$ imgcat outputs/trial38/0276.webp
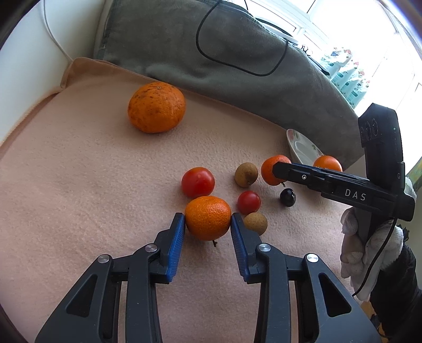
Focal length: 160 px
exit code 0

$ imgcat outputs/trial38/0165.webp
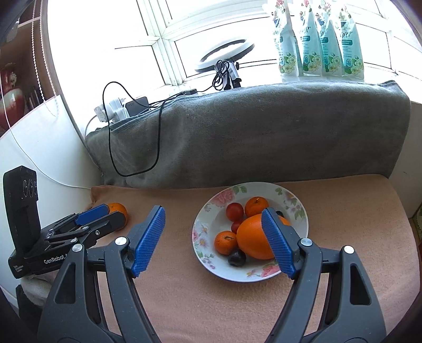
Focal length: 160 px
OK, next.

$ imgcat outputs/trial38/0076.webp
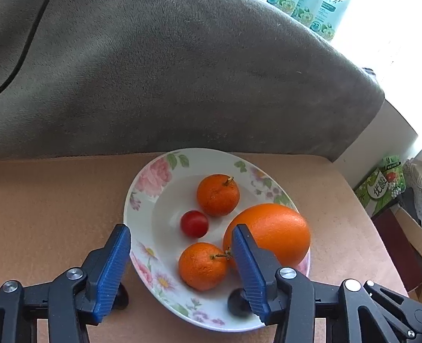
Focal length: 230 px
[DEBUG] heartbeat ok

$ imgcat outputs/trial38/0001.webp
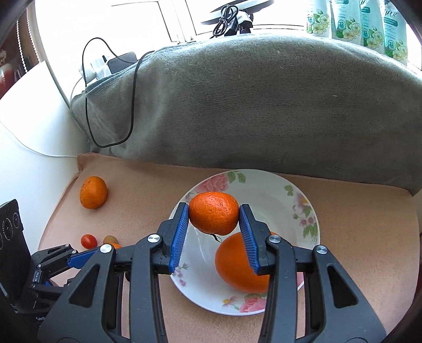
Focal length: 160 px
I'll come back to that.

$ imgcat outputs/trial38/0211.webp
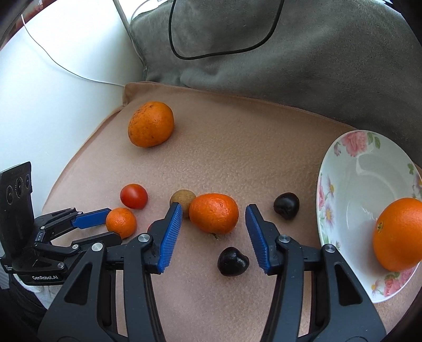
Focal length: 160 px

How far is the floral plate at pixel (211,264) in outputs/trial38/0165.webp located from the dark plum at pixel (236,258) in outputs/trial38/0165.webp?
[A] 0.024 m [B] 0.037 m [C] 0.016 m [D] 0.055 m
[B] 0.037 m
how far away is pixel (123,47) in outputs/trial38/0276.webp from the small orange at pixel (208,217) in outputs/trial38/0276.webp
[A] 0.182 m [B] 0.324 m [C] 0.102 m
[B] 0.324 m
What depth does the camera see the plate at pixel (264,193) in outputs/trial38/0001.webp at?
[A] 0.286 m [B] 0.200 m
[B] 0.200 m
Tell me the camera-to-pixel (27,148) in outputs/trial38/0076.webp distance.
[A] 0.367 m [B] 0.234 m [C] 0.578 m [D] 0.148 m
[D] 0.148 m
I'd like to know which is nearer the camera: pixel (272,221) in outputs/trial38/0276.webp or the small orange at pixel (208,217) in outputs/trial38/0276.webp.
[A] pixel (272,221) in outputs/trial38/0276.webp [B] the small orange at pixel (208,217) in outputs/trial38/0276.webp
[B] the small orange at pixel (208,217) in outputs/trial38/0276.webp
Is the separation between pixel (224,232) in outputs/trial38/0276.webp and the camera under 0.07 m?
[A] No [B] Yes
[A] No
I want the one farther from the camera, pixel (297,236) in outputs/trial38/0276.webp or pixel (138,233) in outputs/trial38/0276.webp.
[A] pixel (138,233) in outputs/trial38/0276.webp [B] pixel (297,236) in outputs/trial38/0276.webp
[B] pixel (297,236) in outputs/trial38/0276.webp
